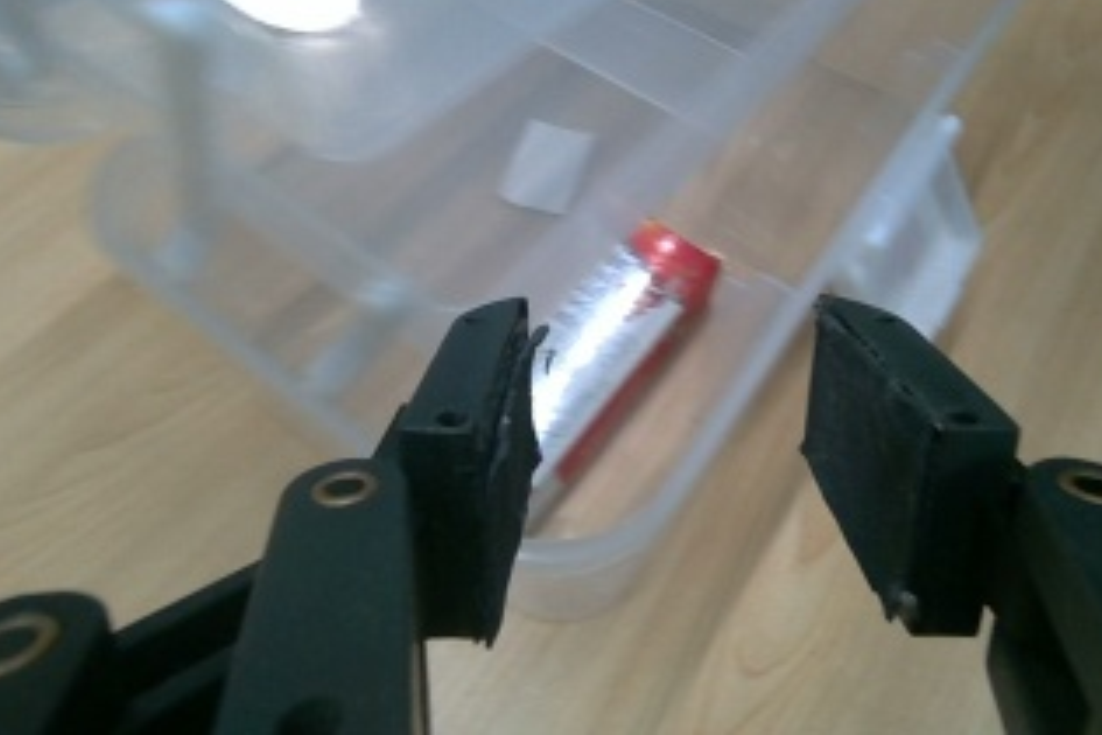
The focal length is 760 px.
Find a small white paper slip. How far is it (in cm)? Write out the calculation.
Pixel: (547, 169)
Endpoints: (513, 157), (583, 179)
Size in pixels = √((583 − 513)² + (179 − 157)²) = 73 px
Actual size ≈ 3.5 cm
Distance from the camera = focal length × actual size / size in pixels = 760 × 3.5 / 73 = 36.4 cm
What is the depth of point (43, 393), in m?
0.287
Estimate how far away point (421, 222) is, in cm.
33.9
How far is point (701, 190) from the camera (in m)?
0.352
